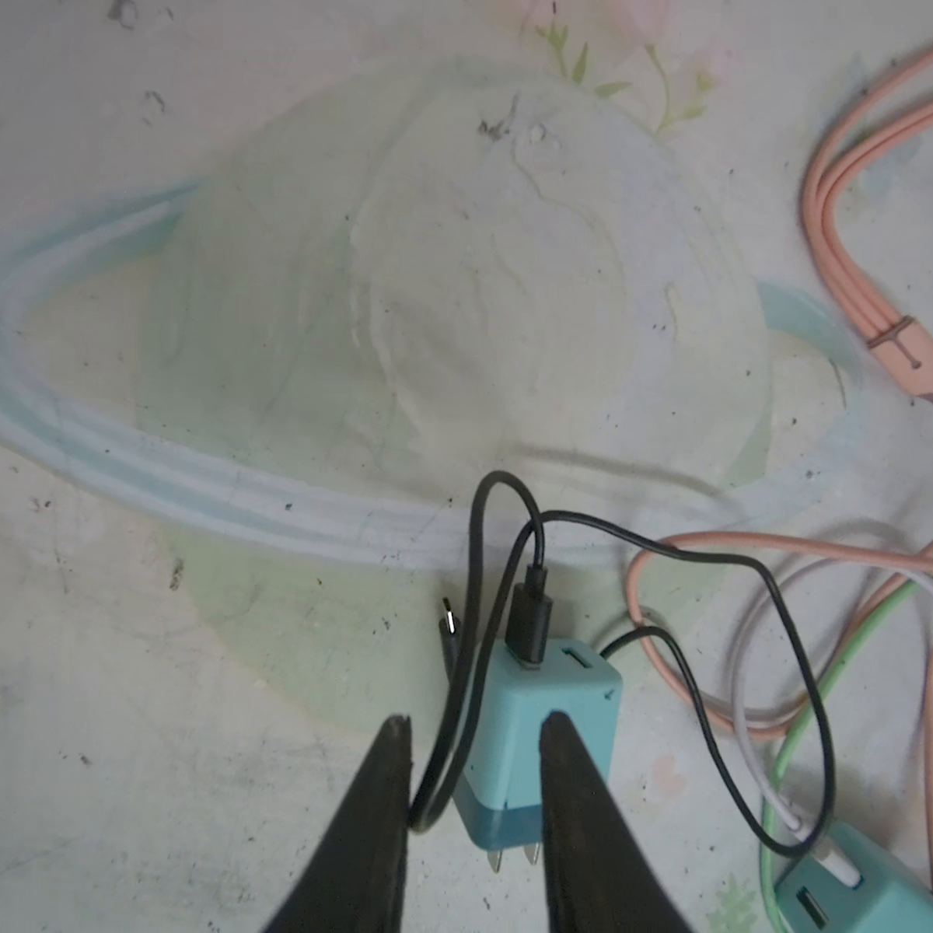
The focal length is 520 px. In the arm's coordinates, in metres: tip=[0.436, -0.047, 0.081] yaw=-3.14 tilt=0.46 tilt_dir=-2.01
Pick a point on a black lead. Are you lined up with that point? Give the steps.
Black lead: pixel (531, 621)
Where the gripper would land: (468, 736)
Error right in the picture ≈ 0.026 m
Error up in the picture ≈ 0.004 m
Picture right, in the arm's axes = (cos(yaw), sin(yaw)) = (cos(-3.14), sin(-3.14)) = (-1.000, -0.002)
Picture up, in the arm's axes = (-sin(yaw), cos(yaw)) = (0.002, -1.000)
Move = error right × picture right + error up × picture up = 0.026 × (-1.000, -0.002) + 0.004 × (0.002, -1.000) = (-0.026, -0.004) m
Target = tip + move = (0.436, -0.047) + (-0.026, -0.004) = (0.410, -0.051) m
Distance to move = √((-0.026)² + (-0.004)²) = 0.026 m
Lined up (within 0.02 m)? 0.026 ≥ 0.02, so no
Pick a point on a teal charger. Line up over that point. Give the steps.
Teal charger: pixel (527, 694)
Where the gripper would land: (468, 736)
Error right in the picture ≈ 0.022 m
Error up in the picture ≈ -0.011 m, ignoring height (the point only appears above the landing spot because of the viewpoint)
Picture right, in the arm's axes = (cos(yaw), sin(yaw)) = (cos(-3.14), sin(-3.14)) = (-1.000, -0.002)
Picture up, in the arm's axes = (-sin(yaw), cos(yaw)) = (0.002, -1.000)
Move = error right × picture right + error up × picture up = 0.022 × (-1.000, -0.002) + (-0.011) × (0.002, -1.000) = (-0.022, 0.011) m
Target = tip + move = (0.436, -0.047) + (-0.022, 0.011) = (0.414, -0.036) m
Distance to move = √((-0.022)² + 0.011²) = 0.025 m
Already lined up (within 0.02 m)? 0.025 ≥ 0.02, so no
